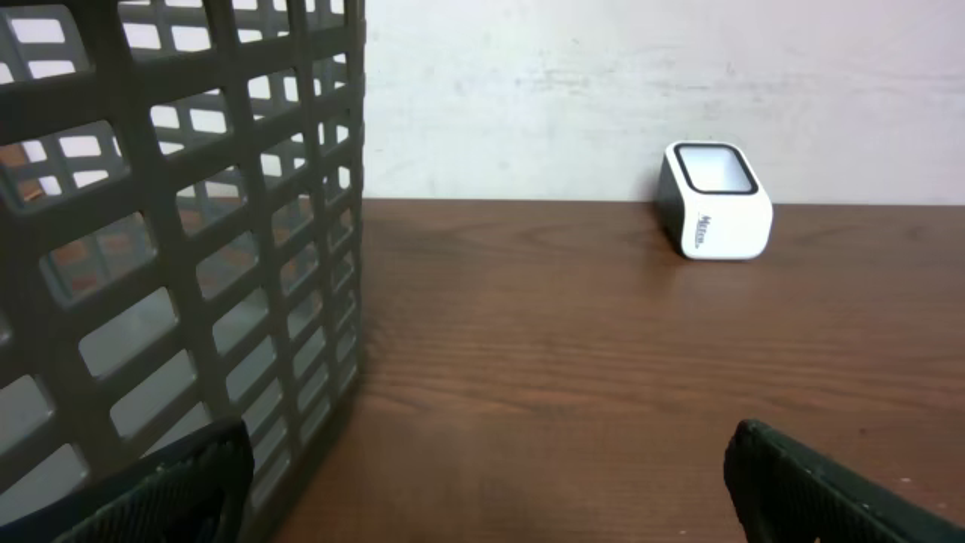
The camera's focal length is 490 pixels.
**Shift the hand to face the grey basket at pixel <148, 97>: how much over and up or down? Answer in a sentence.**
Depth aside, aligning with the grey basket at pixel <148, 97> needs a move of 0.079 meters left and 0.059 meters up.

**Compute the distance along the gripper's forward axis from the finger tips to the grey basket at pixel <148, 97>. Answer in a sentence.**
The gripper's remaining advance to be level with the grey basket at pixel <148, 97> is 0.050 meters.

